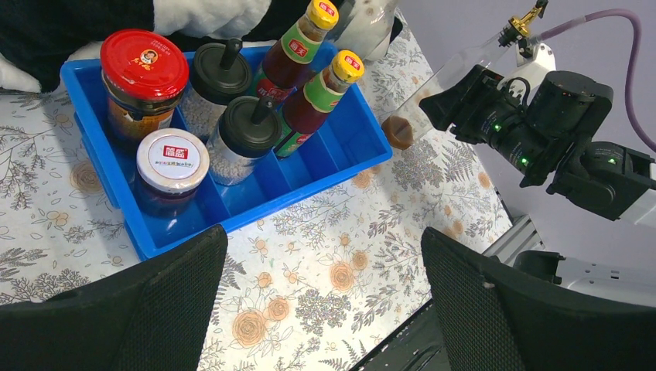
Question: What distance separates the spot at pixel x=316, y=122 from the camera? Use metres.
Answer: The spot at pixel x=316, y=122 lies at roughly 0.390 m from the camera.

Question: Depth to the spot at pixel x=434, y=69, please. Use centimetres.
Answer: The spot at pixel x=434, y=69 lies at roughly 82.7 cm from the camera.

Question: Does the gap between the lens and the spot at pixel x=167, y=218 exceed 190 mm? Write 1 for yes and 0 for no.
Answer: 1

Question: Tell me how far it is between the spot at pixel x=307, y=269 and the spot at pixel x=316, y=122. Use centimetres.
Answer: From the spot at pixel x=307, y=269 to the spot at pixel x=316, y=122 it is 19.6 cm.

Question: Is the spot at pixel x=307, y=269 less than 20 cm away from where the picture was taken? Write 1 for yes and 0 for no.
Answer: 0

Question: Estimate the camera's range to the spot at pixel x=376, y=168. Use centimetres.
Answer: Seen from the camera, the spot at pixel x=376, y=168 lies at a depth of 58.4 cm.

